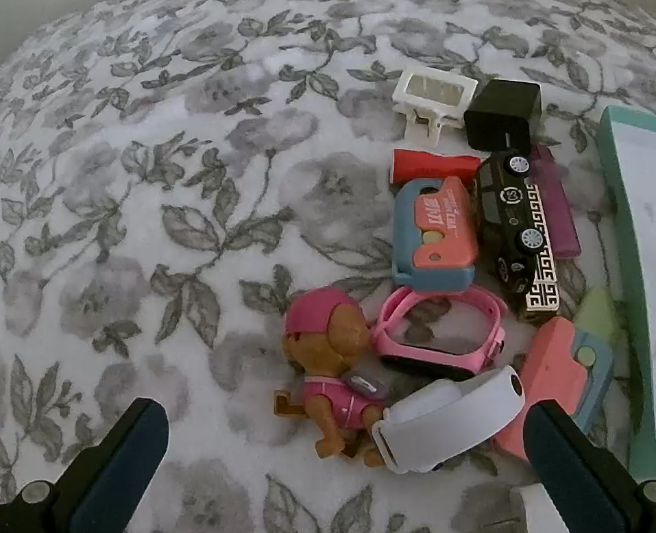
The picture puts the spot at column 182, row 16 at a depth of 0.425 m.
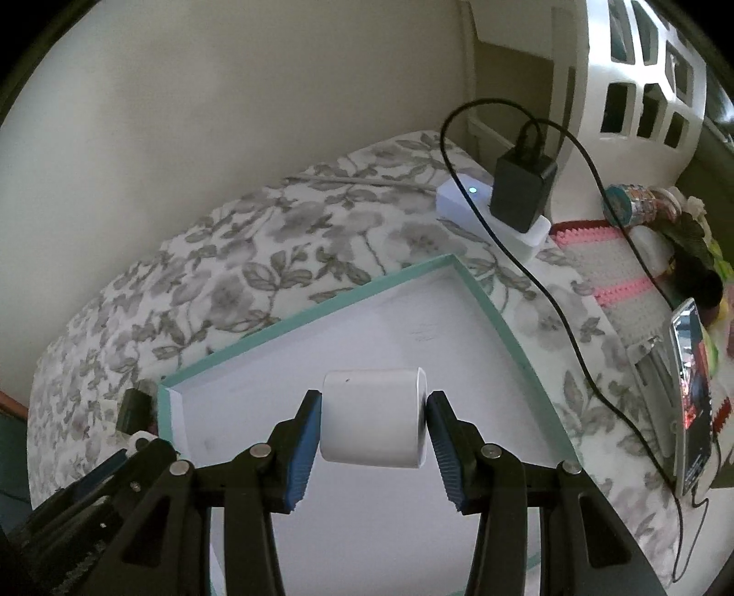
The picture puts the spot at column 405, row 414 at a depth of 0.103 m.
